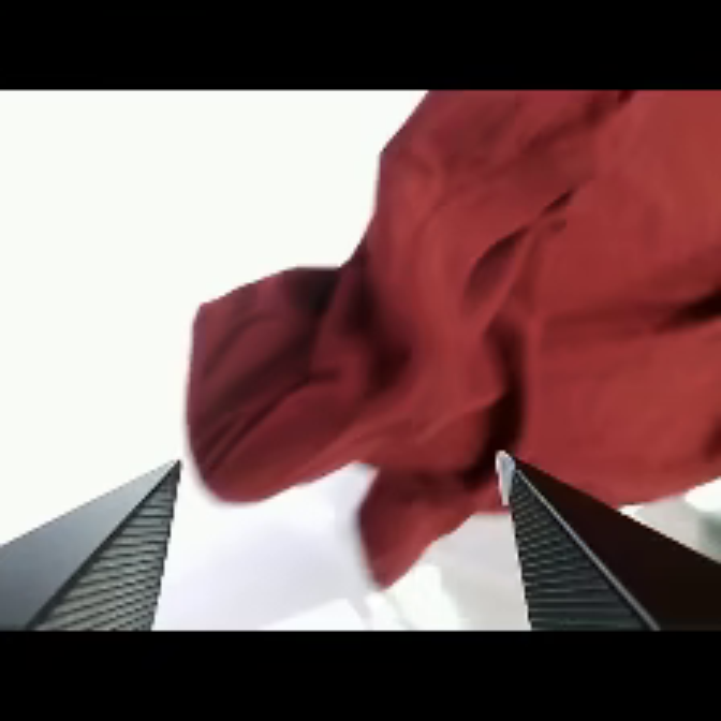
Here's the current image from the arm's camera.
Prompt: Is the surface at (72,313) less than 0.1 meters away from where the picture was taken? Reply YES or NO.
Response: NO

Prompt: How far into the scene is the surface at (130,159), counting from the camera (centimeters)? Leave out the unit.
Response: 27.2

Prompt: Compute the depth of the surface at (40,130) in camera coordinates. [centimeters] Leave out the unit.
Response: 25.7

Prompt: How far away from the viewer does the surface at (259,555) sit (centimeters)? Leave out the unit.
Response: 34.4

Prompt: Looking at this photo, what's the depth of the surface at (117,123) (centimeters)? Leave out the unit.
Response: 26.7

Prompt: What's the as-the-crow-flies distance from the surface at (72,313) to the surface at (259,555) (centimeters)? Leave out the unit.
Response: 13.6

